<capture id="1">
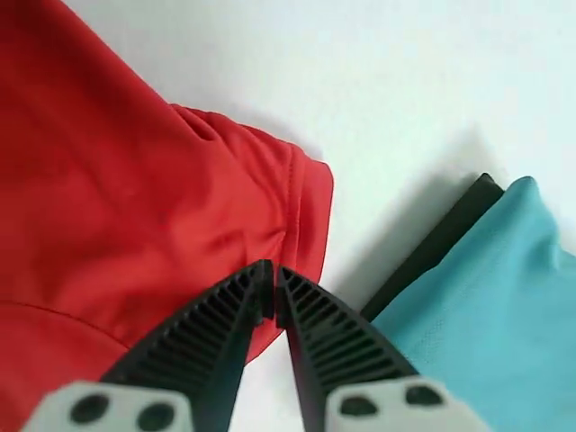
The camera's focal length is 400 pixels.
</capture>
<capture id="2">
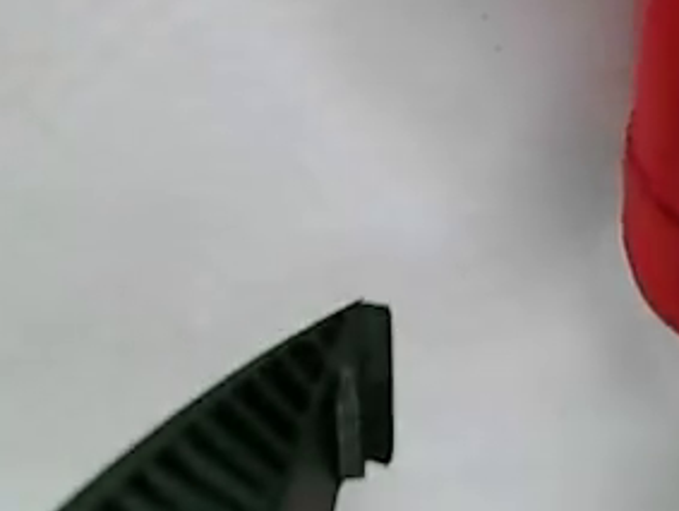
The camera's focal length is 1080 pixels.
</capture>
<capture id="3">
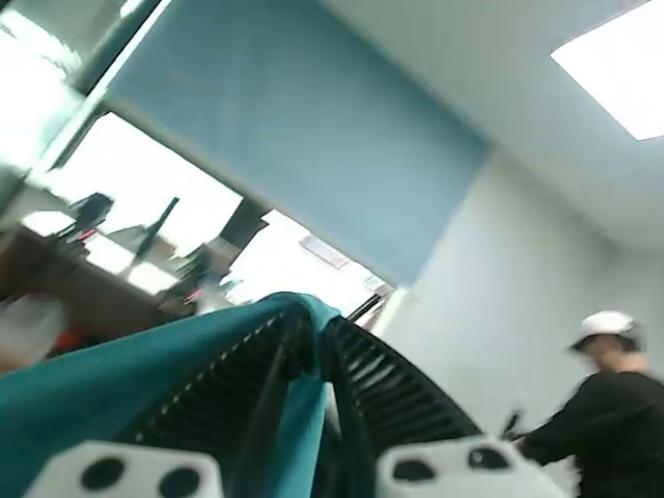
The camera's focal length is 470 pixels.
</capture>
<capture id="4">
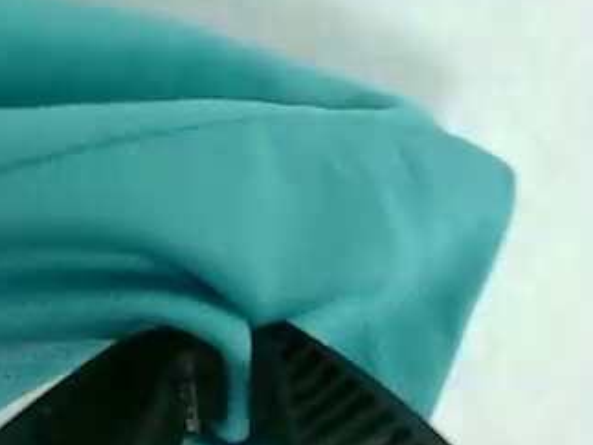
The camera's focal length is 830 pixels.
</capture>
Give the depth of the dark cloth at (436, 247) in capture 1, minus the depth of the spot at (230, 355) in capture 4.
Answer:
84 mm
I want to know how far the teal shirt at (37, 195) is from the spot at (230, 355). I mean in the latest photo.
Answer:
about 40 mm
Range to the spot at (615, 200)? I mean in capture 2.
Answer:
about 160 mm
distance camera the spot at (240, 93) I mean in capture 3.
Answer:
about 2372 mm
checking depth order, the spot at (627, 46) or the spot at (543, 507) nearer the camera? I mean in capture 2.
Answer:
the spot at (627, 46)
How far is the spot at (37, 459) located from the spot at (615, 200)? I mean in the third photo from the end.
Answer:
about 104 mm
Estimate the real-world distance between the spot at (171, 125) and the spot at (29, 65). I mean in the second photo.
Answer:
about 23 mm
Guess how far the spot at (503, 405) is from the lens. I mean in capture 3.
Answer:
about 2963 mm
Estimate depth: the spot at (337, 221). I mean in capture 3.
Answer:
about 2562 mm
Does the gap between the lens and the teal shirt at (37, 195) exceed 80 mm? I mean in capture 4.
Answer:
yes
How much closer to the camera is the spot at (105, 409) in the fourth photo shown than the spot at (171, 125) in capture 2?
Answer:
60 mm
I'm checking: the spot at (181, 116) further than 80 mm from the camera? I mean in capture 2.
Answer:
yes
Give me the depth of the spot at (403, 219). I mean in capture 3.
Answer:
about 2684 mm
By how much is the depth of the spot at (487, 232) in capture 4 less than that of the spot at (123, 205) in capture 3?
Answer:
2148 mm
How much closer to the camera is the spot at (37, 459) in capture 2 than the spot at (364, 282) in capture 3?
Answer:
2521 mm
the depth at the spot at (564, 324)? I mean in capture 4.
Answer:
about 166 mm
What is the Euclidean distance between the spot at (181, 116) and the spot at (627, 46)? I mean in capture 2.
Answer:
about 68 mm
